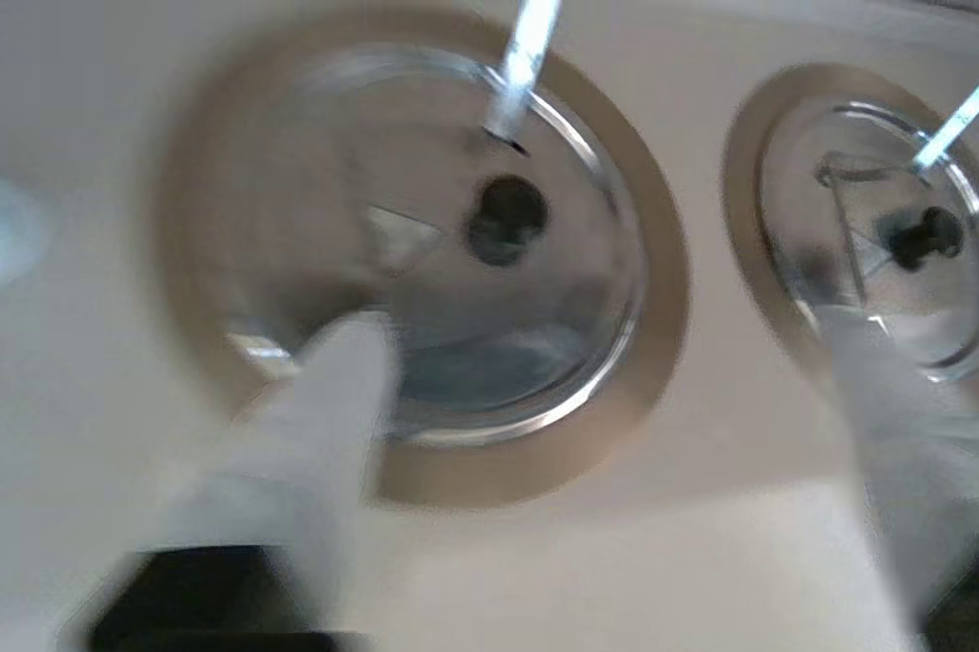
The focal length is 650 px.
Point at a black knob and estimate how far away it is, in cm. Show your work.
Position in the image: (936, 235)
Endpoints: (889, 251), (959, 225)
Size in pixels = √((959 - 889)² + (251 - 225)²) = 75 px
Real size ≈ 5.9 cm
Depth = focal length · real size / size in pixels = 650 · 5.9 / 75 = 51.1 cm
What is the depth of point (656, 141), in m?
0.45
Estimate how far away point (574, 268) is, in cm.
40.1
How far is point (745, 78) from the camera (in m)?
0.49
